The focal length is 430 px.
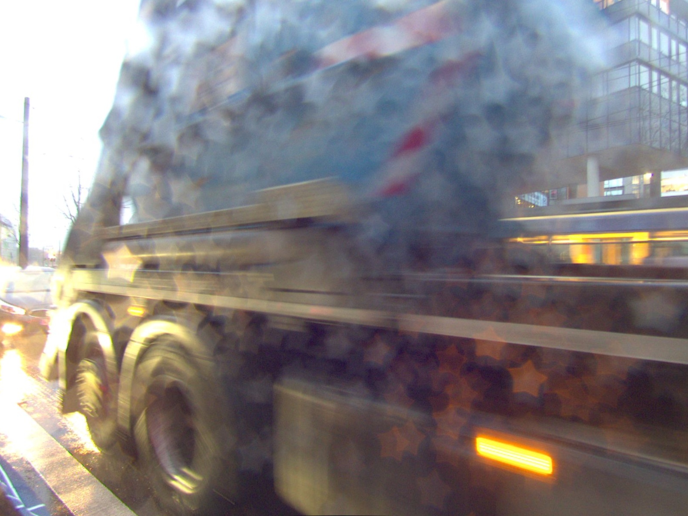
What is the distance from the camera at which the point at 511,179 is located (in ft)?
10.4

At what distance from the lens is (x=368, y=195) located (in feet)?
7.31

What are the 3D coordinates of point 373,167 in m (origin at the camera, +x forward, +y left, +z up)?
(2.17, -0.15, 0.45)

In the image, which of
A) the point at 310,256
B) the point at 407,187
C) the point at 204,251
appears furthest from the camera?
the point at 407,187

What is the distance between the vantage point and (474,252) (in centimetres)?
350

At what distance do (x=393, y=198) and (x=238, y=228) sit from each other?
2.76 feet

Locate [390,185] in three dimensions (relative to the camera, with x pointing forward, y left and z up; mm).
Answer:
(2235, -243, 366)

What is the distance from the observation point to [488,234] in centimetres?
355

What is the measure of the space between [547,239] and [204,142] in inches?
84.4

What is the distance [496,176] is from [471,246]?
584mm

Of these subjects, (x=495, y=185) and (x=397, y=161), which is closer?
(x=397, y=161)

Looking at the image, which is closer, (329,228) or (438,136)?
(329,228)

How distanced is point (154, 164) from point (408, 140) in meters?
2.09

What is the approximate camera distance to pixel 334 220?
2.11m

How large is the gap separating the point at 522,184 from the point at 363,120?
165 cm

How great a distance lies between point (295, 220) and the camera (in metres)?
2.00

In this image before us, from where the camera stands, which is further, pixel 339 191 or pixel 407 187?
pixel 407 187

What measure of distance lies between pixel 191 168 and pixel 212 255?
3.61 feet

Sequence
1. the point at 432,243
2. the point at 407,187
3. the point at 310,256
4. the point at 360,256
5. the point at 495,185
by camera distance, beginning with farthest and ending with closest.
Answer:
1. the point at 495,185
2. the point at 432,243
3. the point at 360,256
4. the point at 407,187
5. the point at 310,256

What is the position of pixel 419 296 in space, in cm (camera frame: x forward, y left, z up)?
(287, -51, -25)

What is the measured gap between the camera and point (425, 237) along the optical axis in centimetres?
275

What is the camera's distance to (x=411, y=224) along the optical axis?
2258 mm

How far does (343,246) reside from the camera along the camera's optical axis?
2409mm
